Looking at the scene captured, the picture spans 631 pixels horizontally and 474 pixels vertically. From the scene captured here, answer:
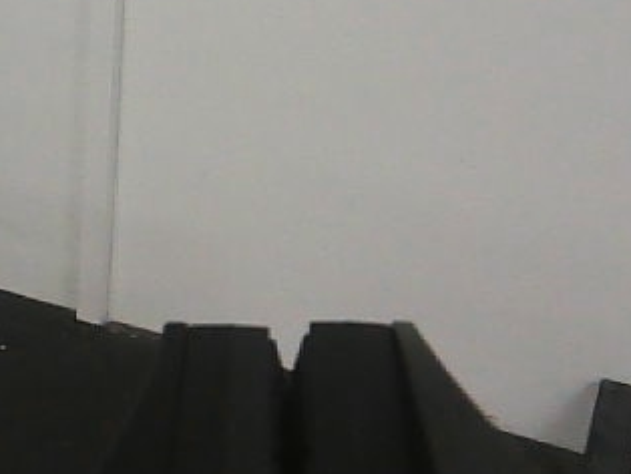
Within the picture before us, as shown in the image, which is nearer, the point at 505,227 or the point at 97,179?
the point at 505,227

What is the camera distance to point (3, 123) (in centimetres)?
88.5

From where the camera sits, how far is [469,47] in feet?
2.39

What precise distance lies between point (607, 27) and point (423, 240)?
217 millimetres

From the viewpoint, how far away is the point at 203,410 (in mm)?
97

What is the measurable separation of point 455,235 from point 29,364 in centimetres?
36.6

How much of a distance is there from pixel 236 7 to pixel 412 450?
28.12 inches

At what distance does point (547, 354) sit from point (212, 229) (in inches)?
11.49

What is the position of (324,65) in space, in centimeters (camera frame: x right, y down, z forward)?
(0.7, -13.4, 76.8)

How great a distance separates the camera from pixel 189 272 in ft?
2.87

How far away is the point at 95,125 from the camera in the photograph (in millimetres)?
851

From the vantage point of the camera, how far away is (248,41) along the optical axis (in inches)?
30.77

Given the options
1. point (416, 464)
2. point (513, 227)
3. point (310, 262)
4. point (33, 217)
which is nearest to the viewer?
point (416, 464)

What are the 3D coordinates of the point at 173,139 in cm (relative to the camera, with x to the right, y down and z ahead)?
(-12.0, -8.2, 83.5)

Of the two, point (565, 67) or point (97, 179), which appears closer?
point (565, 67)

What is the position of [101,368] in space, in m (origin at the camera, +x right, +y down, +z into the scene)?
(-0.179, 0.110, 0.840)

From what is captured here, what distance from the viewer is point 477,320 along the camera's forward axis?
2.635 feet

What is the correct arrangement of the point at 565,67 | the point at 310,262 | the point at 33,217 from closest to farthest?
the point at 565,67, the point at 310,262, the point at 33,217

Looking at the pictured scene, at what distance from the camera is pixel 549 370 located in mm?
799

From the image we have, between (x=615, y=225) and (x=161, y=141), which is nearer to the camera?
(x=615, y=225)

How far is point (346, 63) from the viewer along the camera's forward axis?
76.2cm

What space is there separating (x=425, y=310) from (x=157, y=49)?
1.008 ft

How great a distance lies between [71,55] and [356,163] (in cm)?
26.7
